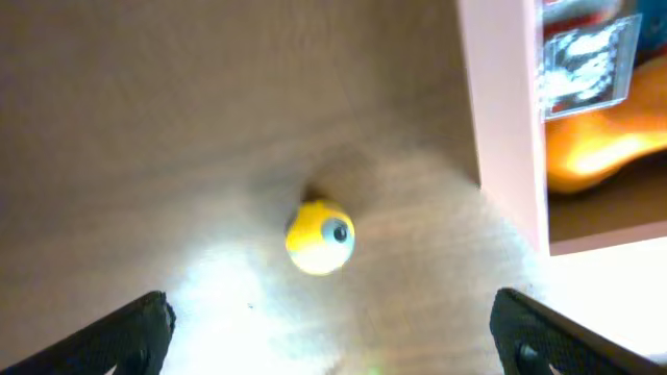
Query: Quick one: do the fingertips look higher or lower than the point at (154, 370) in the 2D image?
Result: Higher
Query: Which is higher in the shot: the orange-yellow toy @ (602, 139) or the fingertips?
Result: The orange-yellow toy @ (602, 139)
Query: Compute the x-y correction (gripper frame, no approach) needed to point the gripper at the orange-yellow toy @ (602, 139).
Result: 166mm right / 8mm up
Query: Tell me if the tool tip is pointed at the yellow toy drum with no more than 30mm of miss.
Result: No
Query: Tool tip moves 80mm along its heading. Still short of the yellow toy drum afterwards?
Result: Yes
